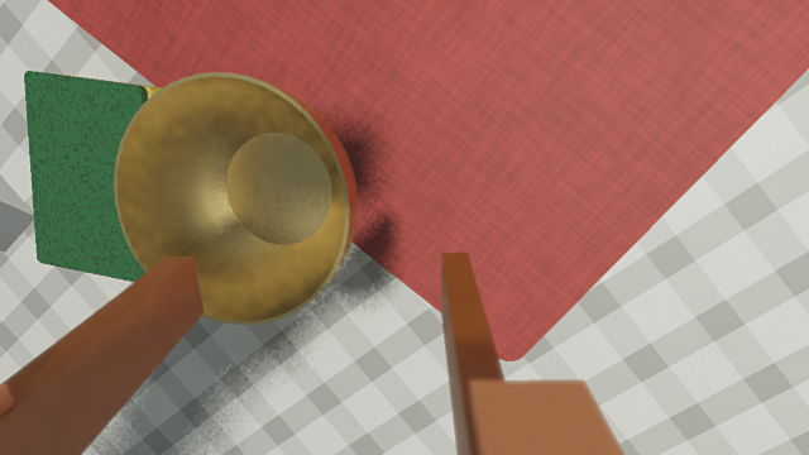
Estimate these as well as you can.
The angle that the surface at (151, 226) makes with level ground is 81°.
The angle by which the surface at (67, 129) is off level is 0°.
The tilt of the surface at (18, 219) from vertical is 53°.
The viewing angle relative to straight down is 16°.
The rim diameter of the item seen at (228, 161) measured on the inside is 11.8 centimeters.
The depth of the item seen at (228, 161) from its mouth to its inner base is 5.5 centimeters.
